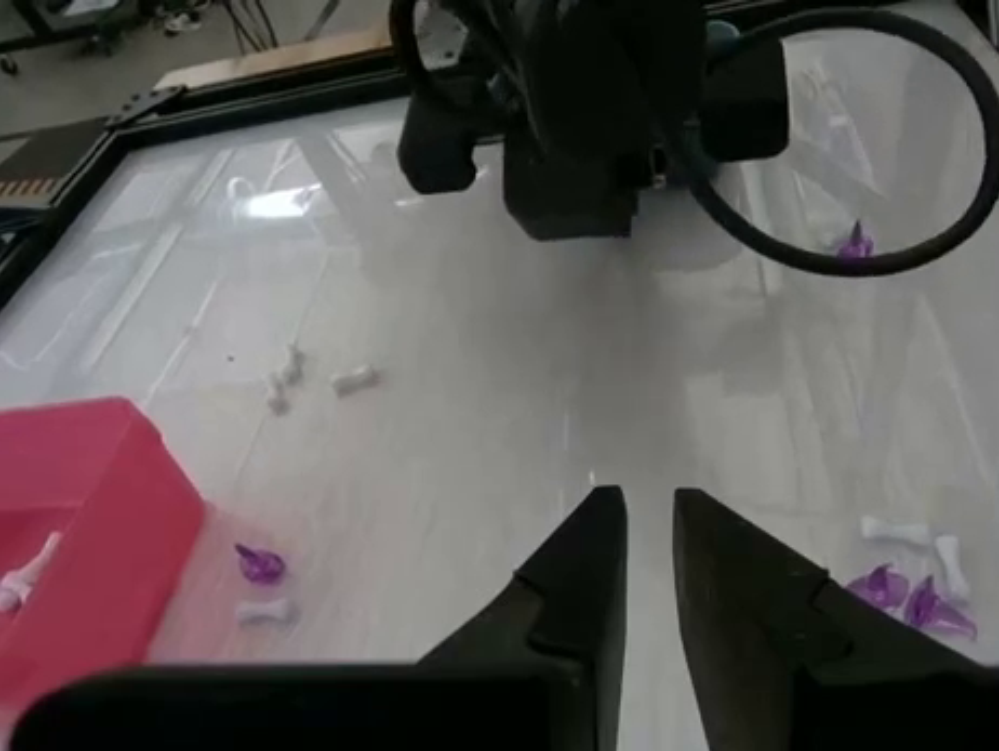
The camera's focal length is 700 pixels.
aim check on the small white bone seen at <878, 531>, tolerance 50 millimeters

no

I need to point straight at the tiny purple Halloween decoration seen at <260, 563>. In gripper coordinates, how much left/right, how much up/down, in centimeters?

left: 15.5 centimeters / down: 12.0 centimeters

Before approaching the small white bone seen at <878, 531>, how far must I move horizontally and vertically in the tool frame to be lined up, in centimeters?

right: 10.3 centimeters / down: 8.6 centimeters

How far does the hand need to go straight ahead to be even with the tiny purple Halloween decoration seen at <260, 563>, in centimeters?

about 16.8 centimeters

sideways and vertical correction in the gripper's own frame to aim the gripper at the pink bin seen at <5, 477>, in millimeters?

left: 301 millimeters / down: 101 millimeters

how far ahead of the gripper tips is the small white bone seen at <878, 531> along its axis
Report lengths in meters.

about 0.140 meters

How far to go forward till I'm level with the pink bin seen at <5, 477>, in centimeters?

about 21.4 centimeters

